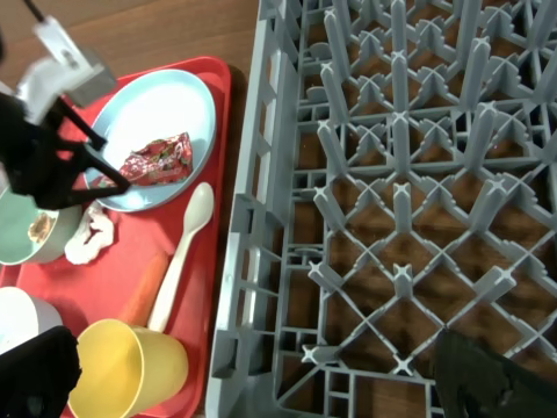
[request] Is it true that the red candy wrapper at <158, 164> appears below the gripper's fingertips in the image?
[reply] No
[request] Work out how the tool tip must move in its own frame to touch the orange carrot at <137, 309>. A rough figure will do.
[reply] Left by 11 centimeters, down by 17 centimeters, forward by 22 centimeters
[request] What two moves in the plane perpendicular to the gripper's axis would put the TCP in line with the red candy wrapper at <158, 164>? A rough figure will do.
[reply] Left by 11 centimeters, down by 6 centimeters
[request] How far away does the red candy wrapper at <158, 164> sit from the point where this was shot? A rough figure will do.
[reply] 41 centimeters
